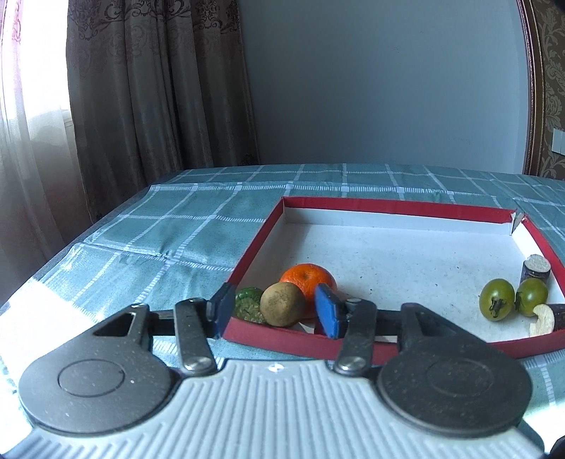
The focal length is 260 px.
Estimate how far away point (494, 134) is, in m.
0.720
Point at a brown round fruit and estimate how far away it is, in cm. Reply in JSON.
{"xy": [283, 302], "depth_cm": 15.2}
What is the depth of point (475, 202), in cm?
32.9
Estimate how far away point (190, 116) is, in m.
0.847
